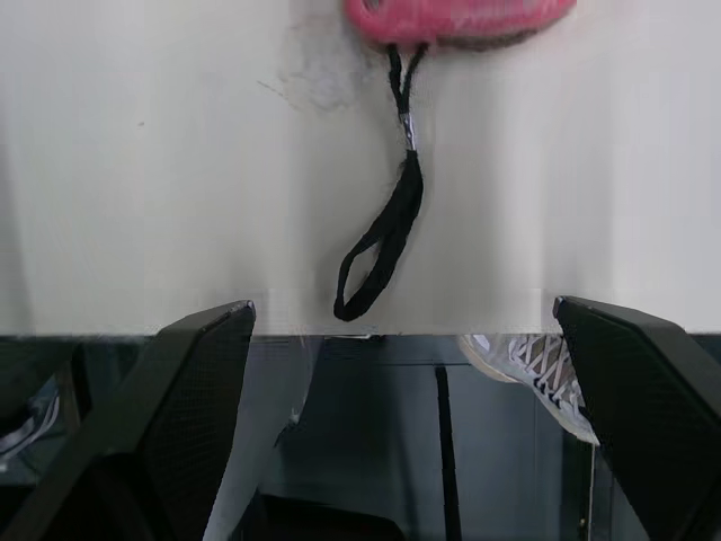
Say the depth of pixel [400, 425]. I need it in centimetres.
Answer: 81.5
Tell me the distance between pixel [512, 46] and pixel [238, 248]. I need it in centimetres.
Answer: 8.8
How far is pixel [400, 425] located from pixel [639, 120]? I need it in centimetres.
Answer: 77.5
I'm wondering how far pixel [359, 278] is from pixel [420, 94]. I need it in centimetres.
Answer: 5.1
Is it more than 20 cm from the camera to pixel [238, 248]? Answer yes or no.
Answer: no
From where this photo was taken, how far away is pixel [420, 94]? I need it in centimetres.
Answer: 11.3
Pixel [694, 259] is how far from the camera? I need it in centimetres.
Answer: 11.2
depth from camera for pixel [512, 46]
I need it in centimetres.
Answer: 10.8
